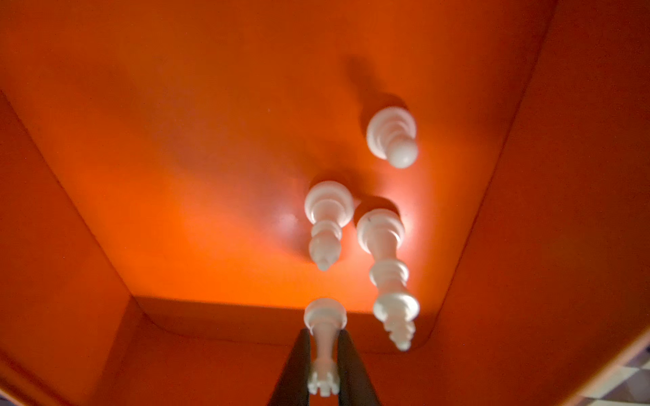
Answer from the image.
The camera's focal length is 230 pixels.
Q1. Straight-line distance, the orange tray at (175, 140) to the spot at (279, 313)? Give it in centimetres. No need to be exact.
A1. 10 centimetres

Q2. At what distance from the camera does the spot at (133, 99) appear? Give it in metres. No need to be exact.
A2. 0.08 metres

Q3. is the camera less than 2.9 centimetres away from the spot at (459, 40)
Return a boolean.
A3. False

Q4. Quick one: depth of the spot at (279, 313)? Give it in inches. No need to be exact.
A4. 5 inches

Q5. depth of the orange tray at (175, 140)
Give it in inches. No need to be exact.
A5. 3 inches

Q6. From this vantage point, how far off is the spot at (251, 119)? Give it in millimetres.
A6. 81 millimetres

